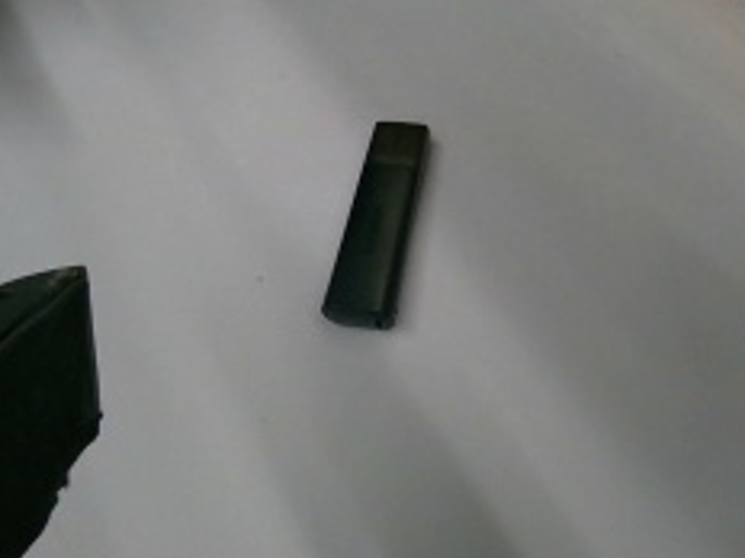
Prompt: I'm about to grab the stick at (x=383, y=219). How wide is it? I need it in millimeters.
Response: 16

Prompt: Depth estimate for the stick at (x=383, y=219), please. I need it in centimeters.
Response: 18.5

